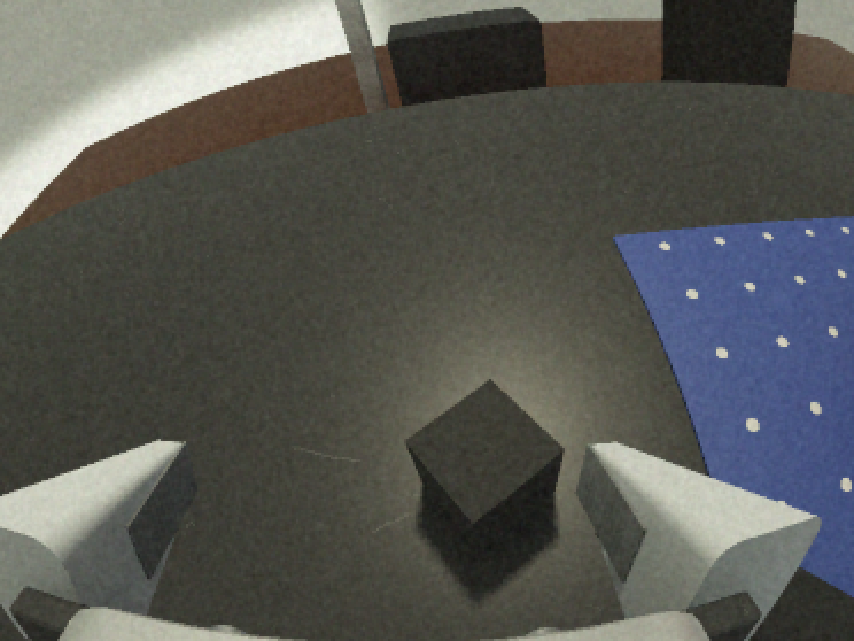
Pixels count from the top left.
The left/right gap between the gripper fingers and the block near column 485, row 462 measures 28 mm right.
Depth-wise, along the approach, the block near column 485, row 462 lies in front of the fingers by 31 mm.
Measured from the camera, the plug near column 802, row 626 is 76 mm away.
Between the point at column 747, row 201 and the point at column 701, row 343, my fingertips are closest to the point at column 701, row 343.
Pointing the fingers straight at the point at column 327, row 547 calls for a shift of 21 mm left and 65 mm down.
Centering the tool tip on the plug near column 802, row 626 calls for a sideways translation of 123 mm right.
